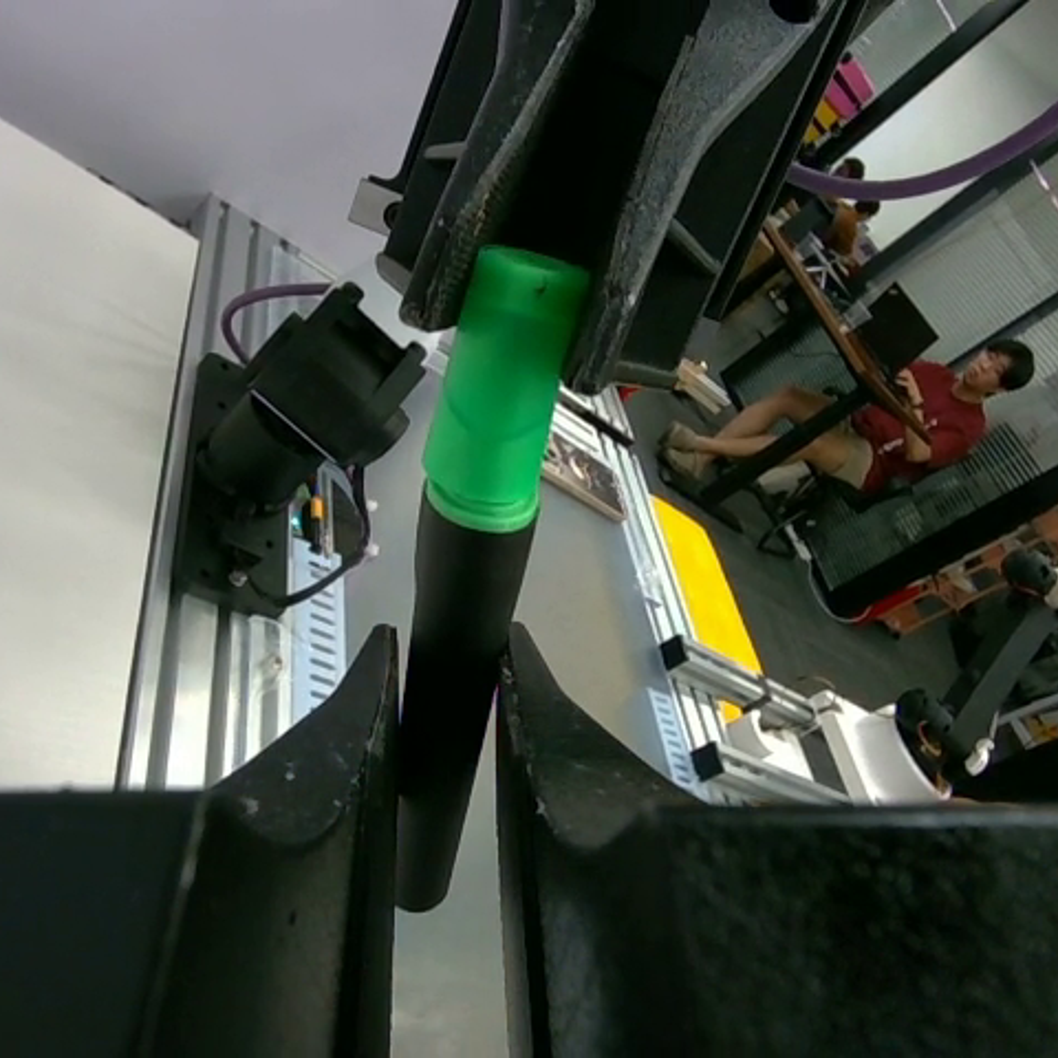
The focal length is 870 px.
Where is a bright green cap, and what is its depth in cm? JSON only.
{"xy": [490, 430], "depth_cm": 10.2}
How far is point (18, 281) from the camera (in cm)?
52.2
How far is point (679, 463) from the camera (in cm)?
388.5
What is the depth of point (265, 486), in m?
0.517
